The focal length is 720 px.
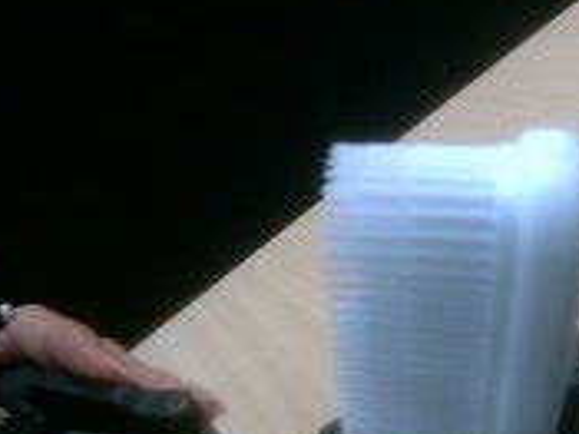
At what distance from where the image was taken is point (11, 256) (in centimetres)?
92.2

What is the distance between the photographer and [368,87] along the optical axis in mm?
1170

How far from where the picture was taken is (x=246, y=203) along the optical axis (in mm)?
1080

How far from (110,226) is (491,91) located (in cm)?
59.3

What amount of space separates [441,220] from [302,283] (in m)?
0.407

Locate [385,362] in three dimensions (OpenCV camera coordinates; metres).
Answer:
(0.009, 0.013, 0.064)

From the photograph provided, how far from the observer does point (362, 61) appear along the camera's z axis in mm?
1161

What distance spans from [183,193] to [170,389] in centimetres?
82.6

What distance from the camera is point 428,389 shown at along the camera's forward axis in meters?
0.064

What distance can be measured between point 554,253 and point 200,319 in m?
0.455

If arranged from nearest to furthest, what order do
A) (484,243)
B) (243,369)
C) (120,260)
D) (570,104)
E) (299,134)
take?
(484,243) → (243,369) → (570,104) → (120,260) → (299,134)

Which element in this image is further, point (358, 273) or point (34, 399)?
point (34, 399)

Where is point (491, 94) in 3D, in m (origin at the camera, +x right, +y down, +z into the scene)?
(0.154, -0.093, 0.538)

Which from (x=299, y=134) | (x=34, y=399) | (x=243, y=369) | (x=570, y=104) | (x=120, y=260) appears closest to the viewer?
(x=34, y=399)

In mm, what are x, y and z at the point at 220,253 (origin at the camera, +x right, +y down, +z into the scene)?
(-96, 54, 1067)

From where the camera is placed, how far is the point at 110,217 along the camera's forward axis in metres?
0.978

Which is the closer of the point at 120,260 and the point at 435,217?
the point at 435,217

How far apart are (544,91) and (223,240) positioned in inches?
25.40

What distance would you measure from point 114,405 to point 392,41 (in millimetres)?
1056

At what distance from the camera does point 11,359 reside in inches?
9.20

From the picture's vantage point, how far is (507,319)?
0.194 feet

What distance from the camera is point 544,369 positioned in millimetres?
60

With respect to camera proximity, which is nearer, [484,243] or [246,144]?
[484,243]
